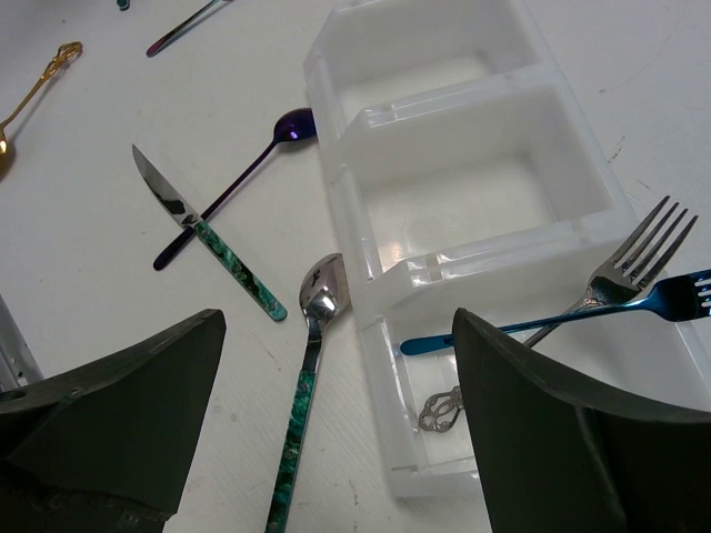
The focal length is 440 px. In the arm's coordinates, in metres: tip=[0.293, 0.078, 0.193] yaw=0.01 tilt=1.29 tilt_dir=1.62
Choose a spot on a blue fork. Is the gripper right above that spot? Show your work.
Blue fork: at (680, 299)
Spot straight below the gripper: (374, 385)
Offset right in the image ≈ 0.167 m
Offset up in the image ≈ 0.034 m
Image right, in the arm's axes = (cos(yaw), sin(yaw)) = (cos(0.01), sin(0.01)) = (1.000, 0.010)
Image up, in the arm's axes = (-sin(yaw), cos(yaw)) = (-0.010, 1.000)
Move = offset right · image right + offset up · image up = 0.167 · (1.000, 0.010) + 0.034 · (-0.010, 1.000) = (0.167, 0.036) m
Goal = tip + move = (0.293, 0.078) + (0.167, 0.036) = (0.460, 0.114) m
Distance to move = √(0.167² + 0.036²) = 0.171 m
Lined up (within 0.02 m)? 0.171 ≥ 0.02, so no
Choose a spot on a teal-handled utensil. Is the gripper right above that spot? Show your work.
Teal-handled utensil: at (169, 197)
Spot straight below the gripper: (374, 385)
Offset right in the image ≈ -0.192 m
Offset up in the image ≈ 0.177 m
Image right, in the arm's axes = (cos(yaw), sin(yaw)) = (cos(0.01), sin(0.01)) = (1.000, 0.010)
Image up, in the arm's axes = (-sin(yaw), cos(yaw)) = (-0.010, 1.000)
Move = offset right · image right + offset up · image up = -0.192 · (1.000, 0.010) + 0.177 · (-0.010, 1.000) = (-0.194, 0.175) m
Goal = tip + move = (0.293, 0.078) + (-0.194, 0.175) = (0.099, 0.253) m
Distance to move = √((-0.194)² + 0.175²) = 0.261 m
Lined up (within 0.02 m)? 0.261 ≥ 0.02, so no
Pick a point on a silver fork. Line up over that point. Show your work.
Silver fork: at (626, 274)
Spot straight below the gripper: (374, 385)
Offset right in the image ≈ 0.148 m
Offset up in the image ≈ 0.054 m
Image right, in the arm's axes = (cos(yaw), sin(yaw)) = (cos(0.01), sin(0.01)) = (1.000, 0.010)
Image up, in the arm's axes = (-sin(yaw), cos(yaw)) = (-0.010, 1.000)
Move = offset right · image right + offset up · image up = 0.148 · (1.000, 0.010) + 0.054 · (-0.010, 1.000) = (0.147, 0.055) m
Goal = tip + move = (0.293, 0.078) + (0.147, 0.055) = (0.440, 0.133) m
Distance to move = √(0.147² + 0.055²) = 0.157 m
Lined up already (within 0.02 m)? 0.157 ≥ 0.02, so no
